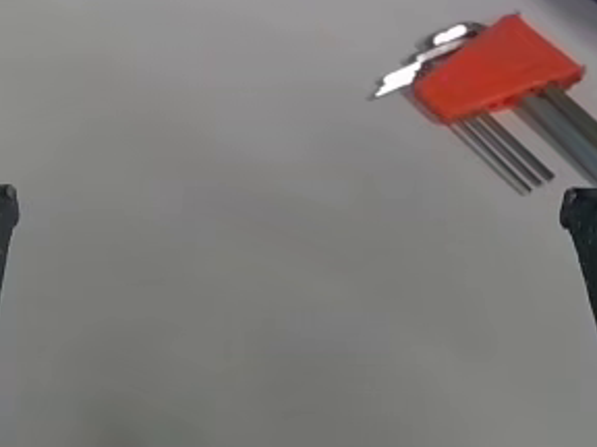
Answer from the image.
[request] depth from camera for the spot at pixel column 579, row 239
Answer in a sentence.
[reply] The spot at pixel column 579, row 239 has a depth from the camera of 0.104 m.
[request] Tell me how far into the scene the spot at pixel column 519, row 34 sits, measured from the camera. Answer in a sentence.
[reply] The photo places the spot at pixel column 519, row 34 at a depth of 0.256 m.
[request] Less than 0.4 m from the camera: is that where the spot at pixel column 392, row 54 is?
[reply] yes
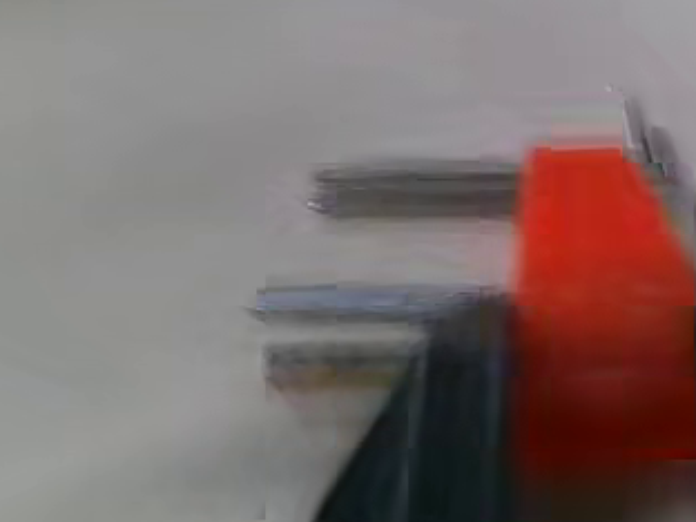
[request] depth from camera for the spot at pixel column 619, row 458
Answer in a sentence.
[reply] The spot at pixel column 619, row 458 has a depth from the camera of 0.088 m.
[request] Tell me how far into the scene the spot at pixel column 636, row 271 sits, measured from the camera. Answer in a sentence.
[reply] The photo places the spot at pixel column 636, row 271 at a depth of 0.094 m.
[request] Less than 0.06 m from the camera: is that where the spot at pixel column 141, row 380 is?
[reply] no
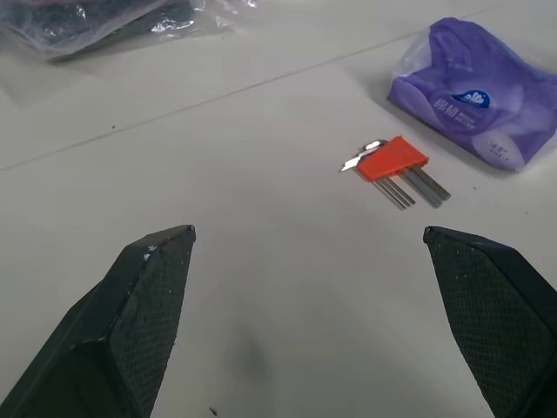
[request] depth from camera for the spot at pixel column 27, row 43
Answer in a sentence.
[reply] The spot at pixel column 27, row 43 has a depth from the camera of 0.273 m.
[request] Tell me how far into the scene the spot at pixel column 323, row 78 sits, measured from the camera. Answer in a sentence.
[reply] The photo places the spot at pixel column 323, row 78 at a depth of 0.321 m.
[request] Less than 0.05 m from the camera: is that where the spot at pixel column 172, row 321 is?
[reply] no
